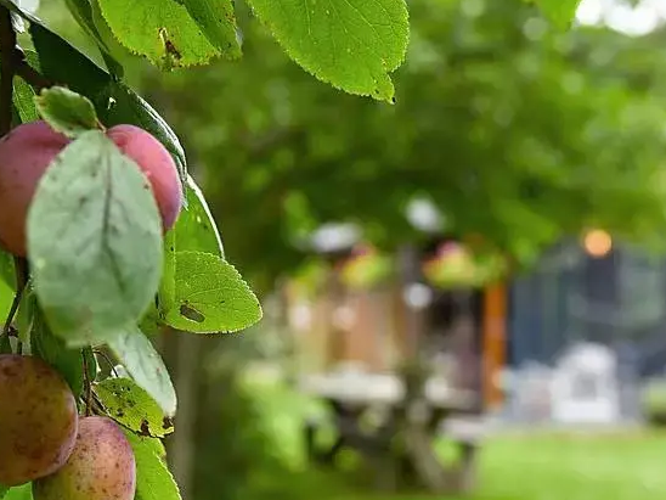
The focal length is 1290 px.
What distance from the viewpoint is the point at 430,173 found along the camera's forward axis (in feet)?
22.8

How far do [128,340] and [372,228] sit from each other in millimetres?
7442

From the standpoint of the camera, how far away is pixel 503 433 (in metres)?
15.3

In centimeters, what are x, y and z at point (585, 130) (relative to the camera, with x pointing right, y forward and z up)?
(134, 676, 63)

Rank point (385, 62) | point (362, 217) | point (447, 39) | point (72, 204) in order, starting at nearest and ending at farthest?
1. point (72, 204)
2. point (385, 62)
3. point (447, 39)
4. point (362, 217)

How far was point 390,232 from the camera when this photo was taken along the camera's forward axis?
7.74 meters

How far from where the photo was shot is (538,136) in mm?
6705

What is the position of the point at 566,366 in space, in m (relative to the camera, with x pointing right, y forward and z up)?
(3.01, 16.39, -1.50)

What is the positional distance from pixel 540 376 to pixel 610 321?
1.15 m

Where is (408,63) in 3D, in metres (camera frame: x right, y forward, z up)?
(0.35, 5.90, 0.85)

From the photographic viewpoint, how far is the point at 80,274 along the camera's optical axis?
1.19 ft

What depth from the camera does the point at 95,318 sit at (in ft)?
1.18

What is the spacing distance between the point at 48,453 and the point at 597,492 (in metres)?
10.9

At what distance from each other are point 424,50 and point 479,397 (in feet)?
34.9

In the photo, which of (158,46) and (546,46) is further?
(546,46)

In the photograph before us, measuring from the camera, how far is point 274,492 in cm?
1023

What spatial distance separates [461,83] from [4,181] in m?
5.94

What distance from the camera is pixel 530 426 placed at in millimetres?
15742

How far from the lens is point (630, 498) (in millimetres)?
10560

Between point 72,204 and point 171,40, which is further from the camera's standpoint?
point 171,40

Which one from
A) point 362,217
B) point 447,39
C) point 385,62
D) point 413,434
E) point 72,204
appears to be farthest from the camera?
point 413,434

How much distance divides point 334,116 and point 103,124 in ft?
18.8

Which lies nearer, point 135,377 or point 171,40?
point 135,377
